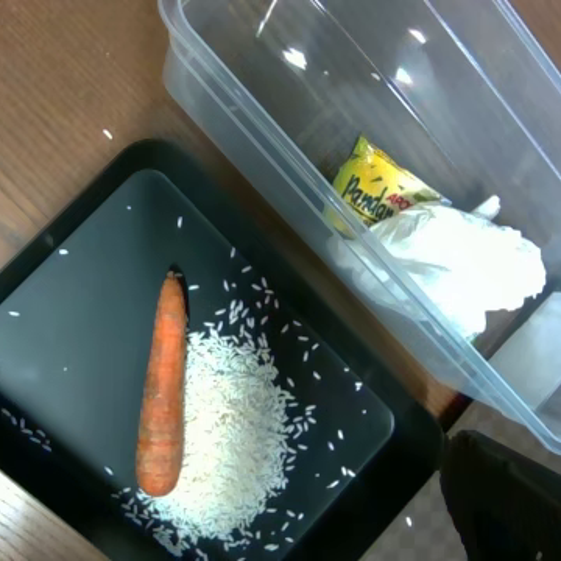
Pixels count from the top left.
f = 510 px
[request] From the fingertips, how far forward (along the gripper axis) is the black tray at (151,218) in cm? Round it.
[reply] Approximately 22 cm.
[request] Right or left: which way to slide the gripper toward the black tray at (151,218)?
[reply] Left.
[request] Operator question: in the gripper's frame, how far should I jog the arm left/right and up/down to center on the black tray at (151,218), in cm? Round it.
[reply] Left by 3 cm, down by 3 cm.
